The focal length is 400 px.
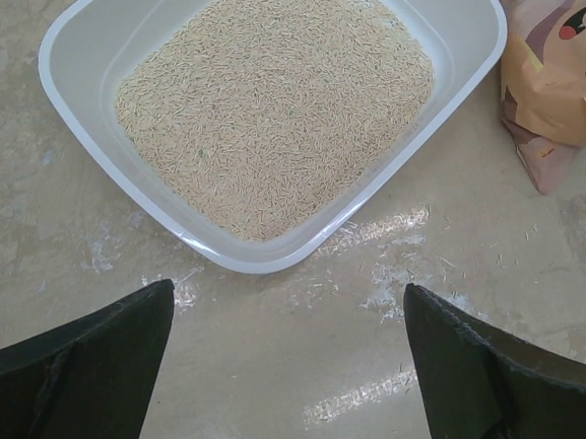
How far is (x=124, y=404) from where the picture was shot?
0.358 feet

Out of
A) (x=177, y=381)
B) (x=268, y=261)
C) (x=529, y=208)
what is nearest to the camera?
(x=268, y=261)

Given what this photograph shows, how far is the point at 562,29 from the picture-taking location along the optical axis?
1.091 feet

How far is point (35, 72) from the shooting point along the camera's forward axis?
1.284 feet

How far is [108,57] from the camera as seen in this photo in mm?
368

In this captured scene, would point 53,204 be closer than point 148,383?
No

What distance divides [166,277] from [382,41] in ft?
1.07

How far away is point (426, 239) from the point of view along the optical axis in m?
0.38

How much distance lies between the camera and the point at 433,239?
383 millimetres

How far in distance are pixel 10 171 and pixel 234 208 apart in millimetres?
206

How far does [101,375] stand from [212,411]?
0.27 meters

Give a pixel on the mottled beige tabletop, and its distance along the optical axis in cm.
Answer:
(283, 384), 34.6 cm

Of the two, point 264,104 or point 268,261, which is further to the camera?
point 264,104

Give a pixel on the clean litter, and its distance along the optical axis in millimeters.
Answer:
[273,100], 393 millimeters

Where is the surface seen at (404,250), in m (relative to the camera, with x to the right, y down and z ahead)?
(0.108, 0.030, 0.379)

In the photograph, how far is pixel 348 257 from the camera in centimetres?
37.4

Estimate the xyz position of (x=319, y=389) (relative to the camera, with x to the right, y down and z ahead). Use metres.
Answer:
(0.024, 0.151, 0.347)

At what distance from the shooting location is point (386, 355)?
357 mm

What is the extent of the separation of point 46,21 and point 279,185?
0.939ft
